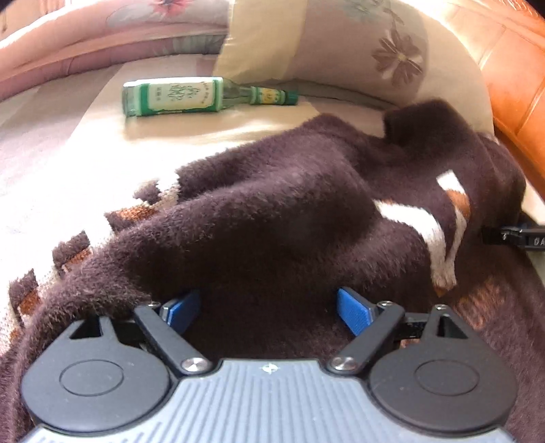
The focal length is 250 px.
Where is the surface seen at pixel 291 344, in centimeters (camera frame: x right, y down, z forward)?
(1.0, 6.3, 12.7)

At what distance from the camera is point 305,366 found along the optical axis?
6.0 centimetres

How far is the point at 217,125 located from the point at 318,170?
172mm

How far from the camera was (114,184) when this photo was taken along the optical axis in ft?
0.651

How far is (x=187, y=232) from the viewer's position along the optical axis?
0.115 meters

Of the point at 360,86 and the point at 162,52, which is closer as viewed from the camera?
the point at 360,86

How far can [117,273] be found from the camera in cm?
9.9

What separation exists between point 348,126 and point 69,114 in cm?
39.9

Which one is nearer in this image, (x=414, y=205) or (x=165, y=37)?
(x=414, y=205)

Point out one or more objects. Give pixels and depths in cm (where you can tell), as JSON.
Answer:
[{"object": "orange padded headboard", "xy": [511, 68]}, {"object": "green glass bottle", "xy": [177, 97]}, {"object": "pale bedsheet", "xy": [51, 170]}, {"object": "pink quilt", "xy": [85, 41]}, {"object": "fluffy dark brown sweater", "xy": [273, 211], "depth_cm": 13.0}]

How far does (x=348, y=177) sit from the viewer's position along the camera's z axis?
0.165 m

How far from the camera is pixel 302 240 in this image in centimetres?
14.8

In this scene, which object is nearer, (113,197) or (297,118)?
(113,197)

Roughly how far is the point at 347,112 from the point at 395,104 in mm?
119

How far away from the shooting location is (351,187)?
16.7cm

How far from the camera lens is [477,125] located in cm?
40.2

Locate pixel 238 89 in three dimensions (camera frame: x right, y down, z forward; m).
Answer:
(-0.046, -0.187, 0.309)

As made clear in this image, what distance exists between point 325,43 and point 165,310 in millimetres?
394
